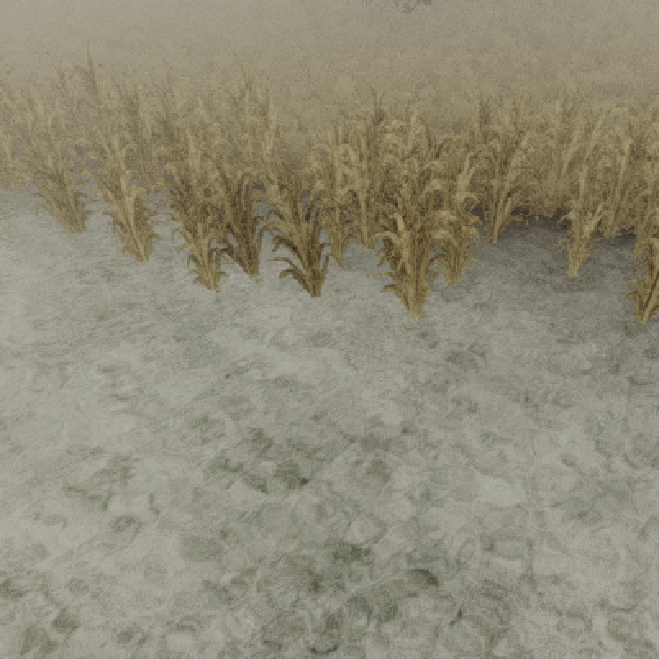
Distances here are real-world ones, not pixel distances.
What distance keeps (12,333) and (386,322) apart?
5160 mm

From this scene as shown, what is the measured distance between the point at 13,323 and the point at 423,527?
647cm

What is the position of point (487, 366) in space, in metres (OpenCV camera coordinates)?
(1.99, 0.47, 6.31)

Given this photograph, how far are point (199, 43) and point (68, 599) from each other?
1945 cm

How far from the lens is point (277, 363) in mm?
6764

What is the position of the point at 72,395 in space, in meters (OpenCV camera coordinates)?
(-3.06, 0.84, 6.69)

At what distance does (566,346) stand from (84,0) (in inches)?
1143

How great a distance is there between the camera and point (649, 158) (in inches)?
302

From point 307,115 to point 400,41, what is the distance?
305 inches

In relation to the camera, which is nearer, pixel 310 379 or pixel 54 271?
pixel 310 379

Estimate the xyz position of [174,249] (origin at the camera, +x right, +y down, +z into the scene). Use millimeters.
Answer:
(-2500, -1274, 9169)

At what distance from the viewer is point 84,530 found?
520 centimetres

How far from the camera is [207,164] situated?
8.12 meters

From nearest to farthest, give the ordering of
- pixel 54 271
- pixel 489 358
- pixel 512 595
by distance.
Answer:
pixel 512 595 < pixel 489 358 < pixel 54 271

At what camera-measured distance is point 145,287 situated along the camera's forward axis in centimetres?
839

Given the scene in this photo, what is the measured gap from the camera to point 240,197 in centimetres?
751

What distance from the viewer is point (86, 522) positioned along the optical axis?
17.3 feet

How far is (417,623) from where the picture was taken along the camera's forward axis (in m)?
4.11

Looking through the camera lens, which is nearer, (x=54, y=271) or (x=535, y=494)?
(x=535, y=494)

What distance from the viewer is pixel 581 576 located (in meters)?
4.22

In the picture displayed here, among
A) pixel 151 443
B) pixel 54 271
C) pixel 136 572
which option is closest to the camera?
pixel 136 572

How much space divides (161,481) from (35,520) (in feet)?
3.93

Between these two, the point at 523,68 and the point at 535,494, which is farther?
the point at 523,68
